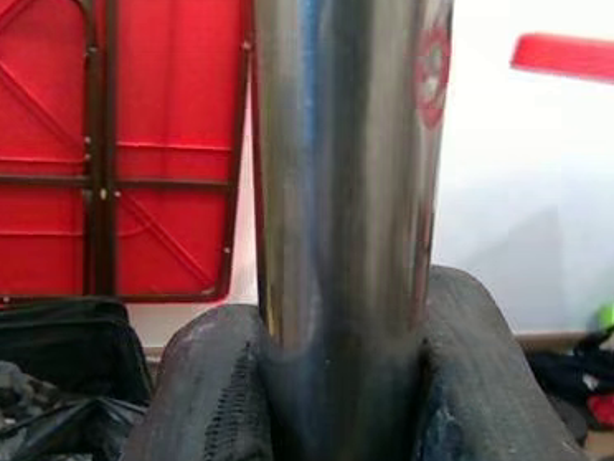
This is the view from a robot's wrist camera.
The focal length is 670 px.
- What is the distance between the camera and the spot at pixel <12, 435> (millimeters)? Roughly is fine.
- 764 mm
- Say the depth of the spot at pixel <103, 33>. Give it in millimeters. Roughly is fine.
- 1046 mm
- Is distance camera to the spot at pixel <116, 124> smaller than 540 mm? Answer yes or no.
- no
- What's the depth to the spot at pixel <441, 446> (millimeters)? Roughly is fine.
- 66 mm
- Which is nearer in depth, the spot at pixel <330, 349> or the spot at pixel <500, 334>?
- the spot at pixel <330, 349>
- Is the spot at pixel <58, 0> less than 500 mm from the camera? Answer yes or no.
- no
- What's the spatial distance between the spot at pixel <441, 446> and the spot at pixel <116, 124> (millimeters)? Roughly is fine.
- 1096 mm
